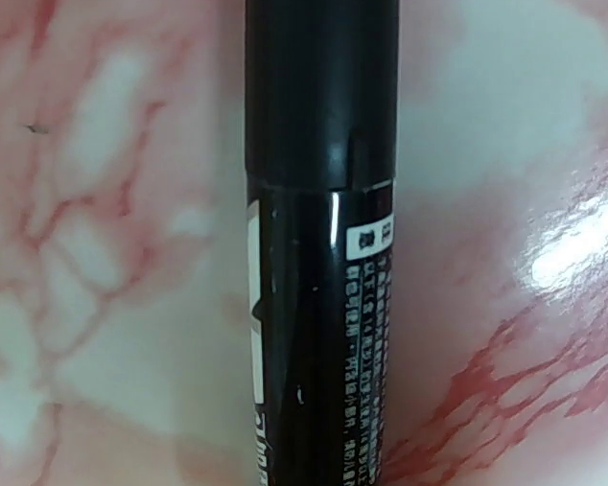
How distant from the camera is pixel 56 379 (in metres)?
0.090

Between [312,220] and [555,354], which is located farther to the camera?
[555,354]

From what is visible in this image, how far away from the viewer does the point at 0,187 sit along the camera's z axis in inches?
3.14

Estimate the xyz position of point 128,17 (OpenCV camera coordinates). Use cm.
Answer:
(-2.1, -2.6, 7.0)

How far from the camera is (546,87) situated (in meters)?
0.069

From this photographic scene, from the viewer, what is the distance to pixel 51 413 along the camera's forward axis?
0.306ft

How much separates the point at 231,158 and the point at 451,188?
0.026m

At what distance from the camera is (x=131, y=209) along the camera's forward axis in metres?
0.079

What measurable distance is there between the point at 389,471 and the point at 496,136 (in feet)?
0.165

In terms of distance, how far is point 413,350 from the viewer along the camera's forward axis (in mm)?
82

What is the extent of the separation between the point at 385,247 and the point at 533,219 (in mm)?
22

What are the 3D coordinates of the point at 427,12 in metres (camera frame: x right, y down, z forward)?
(0.013, -0.025, 0.067)

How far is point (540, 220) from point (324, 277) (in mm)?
30

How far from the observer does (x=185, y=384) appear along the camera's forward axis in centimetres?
8.8

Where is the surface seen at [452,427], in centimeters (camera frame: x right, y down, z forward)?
(2.0, 2.6, 8.6)

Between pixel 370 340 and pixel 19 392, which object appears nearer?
pixel 370 340

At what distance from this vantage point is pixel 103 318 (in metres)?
0.085

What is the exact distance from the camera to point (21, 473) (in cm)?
10.0

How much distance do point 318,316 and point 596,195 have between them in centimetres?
3.7

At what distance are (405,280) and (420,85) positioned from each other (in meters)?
0.024
